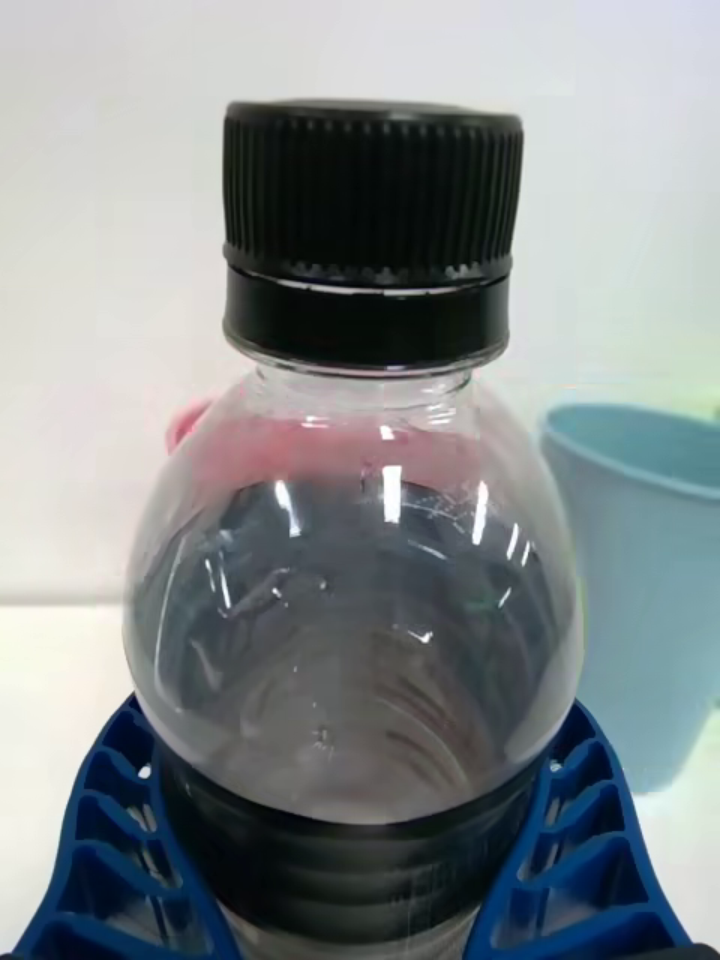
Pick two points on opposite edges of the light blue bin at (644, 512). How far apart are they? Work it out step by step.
Actual size ≈ 25.9 cm
Edges: (630, 407), (630, 786)
Apparent size = 786 − 407 = 379 px
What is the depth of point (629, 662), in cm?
34.5
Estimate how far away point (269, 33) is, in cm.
37.0
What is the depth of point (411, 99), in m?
0.40
